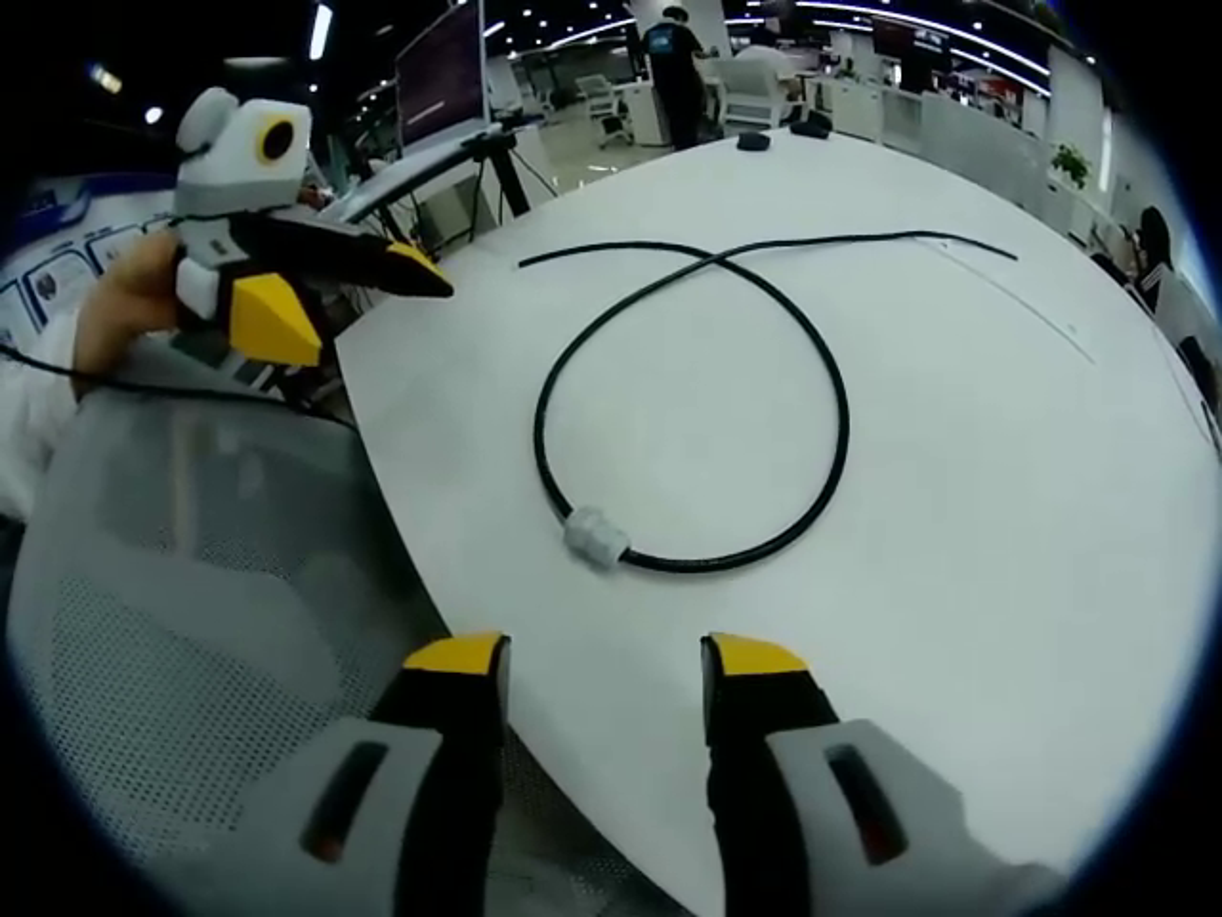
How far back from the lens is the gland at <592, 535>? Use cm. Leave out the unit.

18.9

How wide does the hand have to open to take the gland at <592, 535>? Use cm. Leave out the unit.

2.3

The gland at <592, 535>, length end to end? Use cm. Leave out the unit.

3.4

